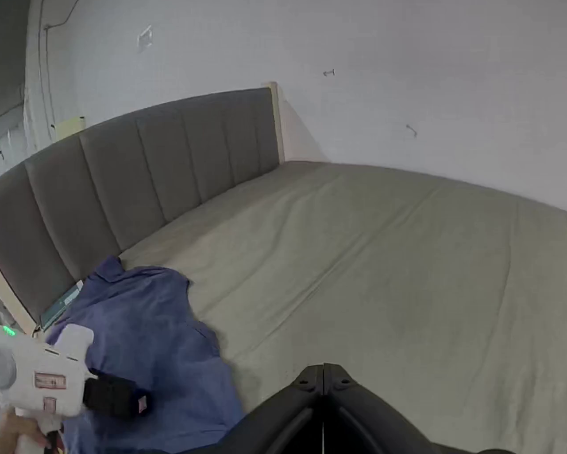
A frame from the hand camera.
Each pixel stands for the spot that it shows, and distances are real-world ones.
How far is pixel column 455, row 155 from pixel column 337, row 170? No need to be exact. 0.45 m
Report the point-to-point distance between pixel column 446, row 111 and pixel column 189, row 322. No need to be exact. 0.96 m
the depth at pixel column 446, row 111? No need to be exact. 0.70 m
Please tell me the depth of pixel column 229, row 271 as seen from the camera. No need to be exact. 0.47 m
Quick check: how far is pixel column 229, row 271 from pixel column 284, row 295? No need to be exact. 0.13 m
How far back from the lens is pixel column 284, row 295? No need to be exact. 0.39 m
